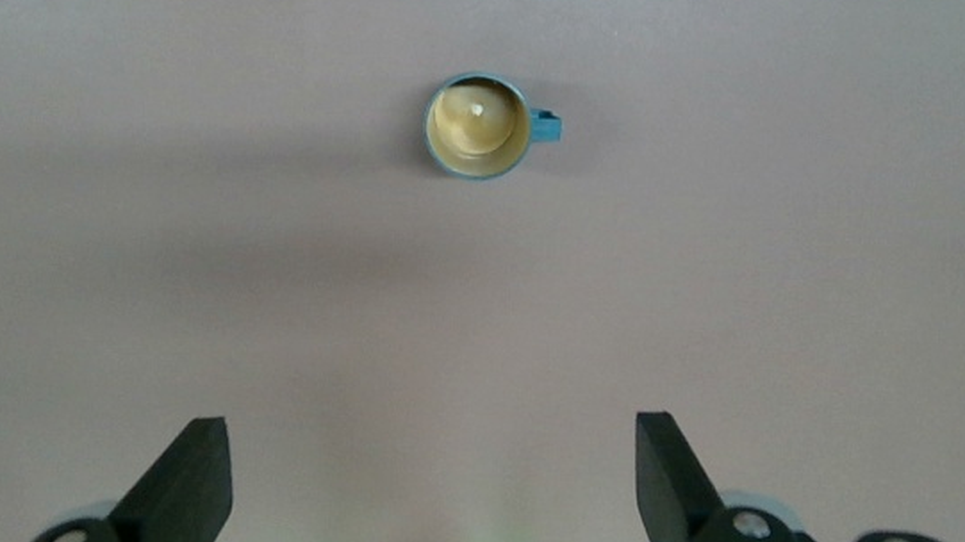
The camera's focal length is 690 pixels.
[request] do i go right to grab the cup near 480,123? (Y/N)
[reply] Y
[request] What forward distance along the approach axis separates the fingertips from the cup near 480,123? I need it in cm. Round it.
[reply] 45cm
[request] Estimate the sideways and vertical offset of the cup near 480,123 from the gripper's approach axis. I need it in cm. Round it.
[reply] right by 2cm; up by 5cm
